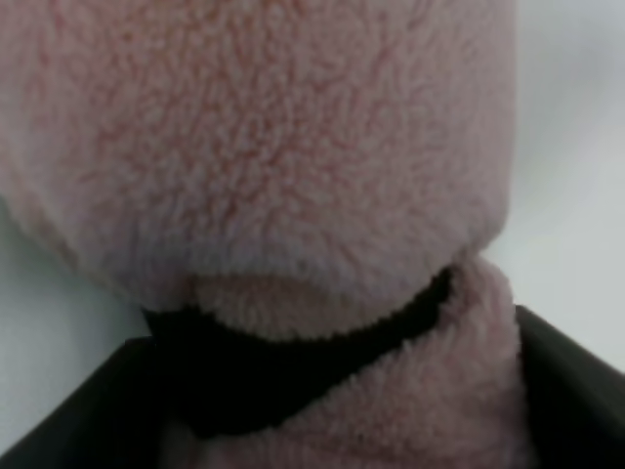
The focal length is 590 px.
Camera-to-towel @ (263, 147) range?
Answer: About 0.081 m.
Camera-to-pixel (537, 177) range?
Answer: About 0.162 m.
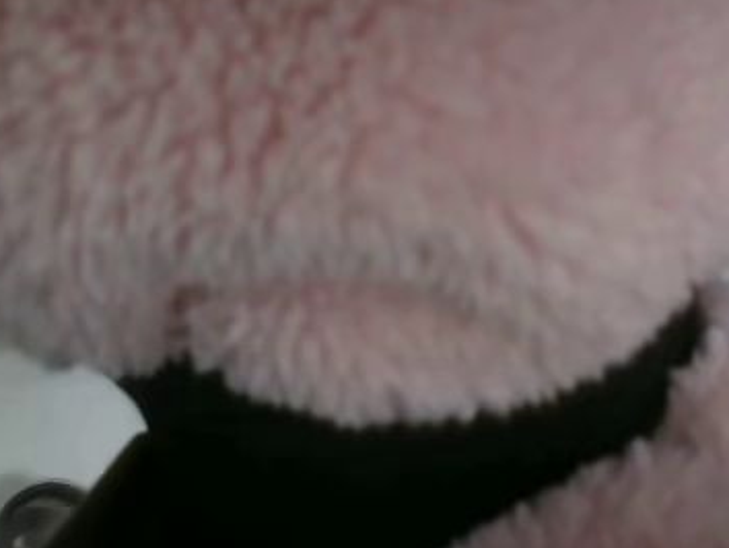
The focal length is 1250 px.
Camera-to-towel @ (328, 58) range?
Answer: About 0.082 m.
Camera-to-pixel (394, 81) range?
Answer: About 0.082 m.
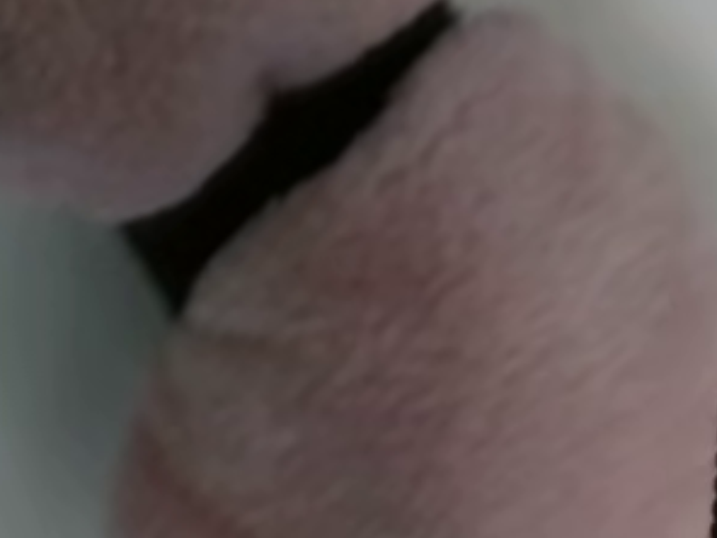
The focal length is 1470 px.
Camera-to-pink fluffy rolled towel @ (396, 381) range?
Answer: About 0.173 m.
Camera-to-pixel (161, 15) range?
Answer: About 0.162 m.
